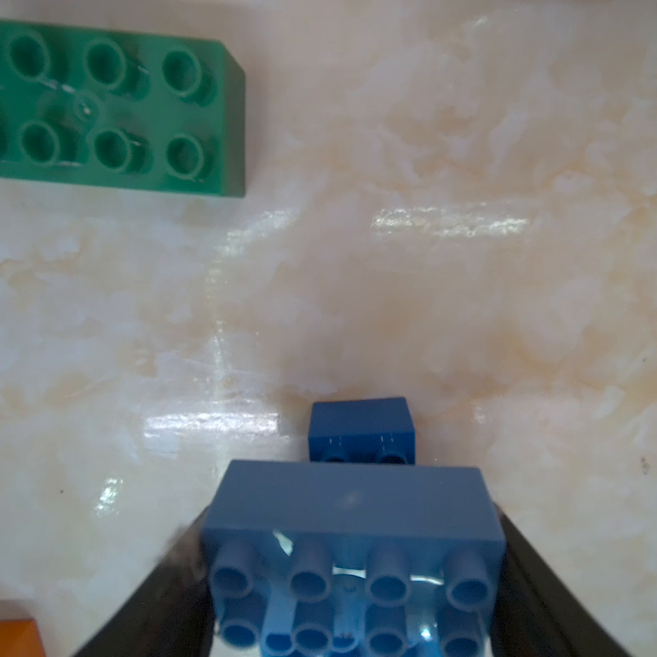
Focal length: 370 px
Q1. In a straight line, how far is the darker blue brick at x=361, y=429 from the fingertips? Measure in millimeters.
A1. 24

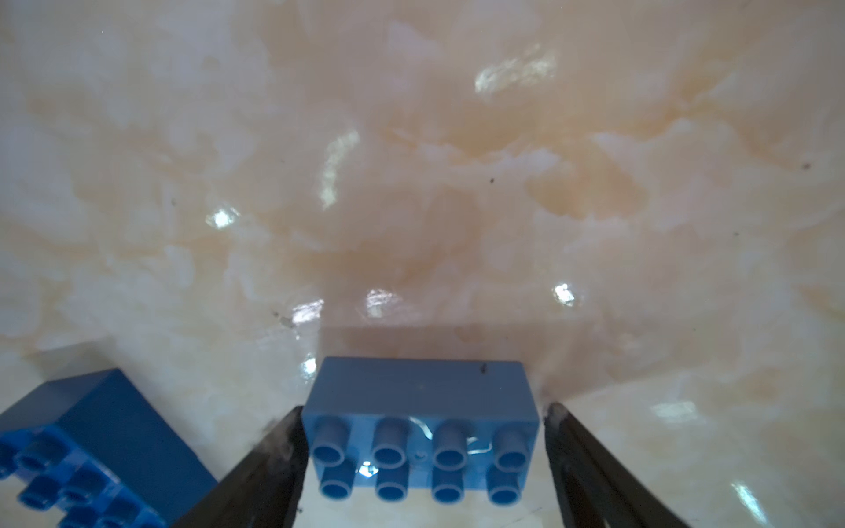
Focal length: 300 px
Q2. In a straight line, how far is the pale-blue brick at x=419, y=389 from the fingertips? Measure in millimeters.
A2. 19

